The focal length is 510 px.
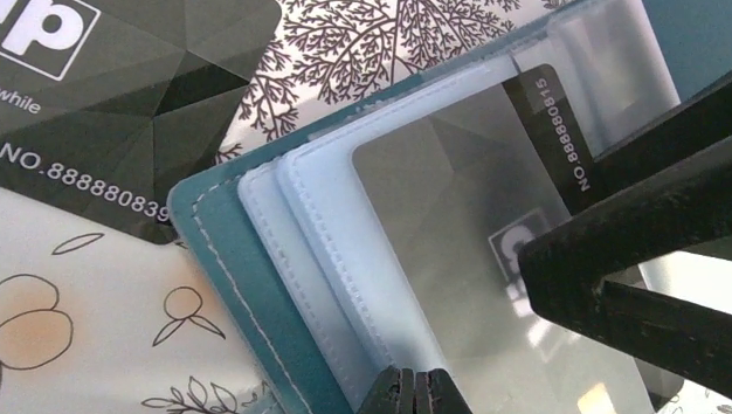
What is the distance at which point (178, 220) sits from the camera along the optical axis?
0.09 meters

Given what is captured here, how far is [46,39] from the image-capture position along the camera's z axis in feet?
0.30

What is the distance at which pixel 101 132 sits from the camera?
0.09 metres

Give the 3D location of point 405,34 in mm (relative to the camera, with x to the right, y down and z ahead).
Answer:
(9, -39, 116)

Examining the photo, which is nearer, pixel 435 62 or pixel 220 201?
pixel 220 201

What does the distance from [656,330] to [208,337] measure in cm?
7.8

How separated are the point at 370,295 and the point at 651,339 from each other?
0.05m

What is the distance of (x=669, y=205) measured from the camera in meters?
0.07

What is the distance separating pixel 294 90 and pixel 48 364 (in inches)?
2.53

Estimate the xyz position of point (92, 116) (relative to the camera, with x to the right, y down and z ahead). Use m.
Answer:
(-0.047, -0.016, 0.091)

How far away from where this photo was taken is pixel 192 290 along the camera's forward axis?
93mm

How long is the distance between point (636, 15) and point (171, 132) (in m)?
0.10

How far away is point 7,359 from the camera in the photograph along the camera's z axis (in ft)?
0.27

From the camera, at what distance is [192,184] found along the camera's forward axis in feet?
0.30

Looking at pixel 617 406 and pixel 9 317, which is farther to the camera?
pixel 617 406

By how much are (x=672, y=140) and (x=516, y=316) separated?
0.166ft

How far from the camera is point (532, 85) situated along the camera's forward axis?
0.11 meters

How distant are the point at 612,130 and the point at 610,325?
1.98 inches

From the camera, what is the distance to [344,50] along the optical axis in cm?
11.0

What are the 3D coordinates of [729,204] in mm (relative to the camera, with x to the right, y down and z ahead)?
(48, 0, 62)
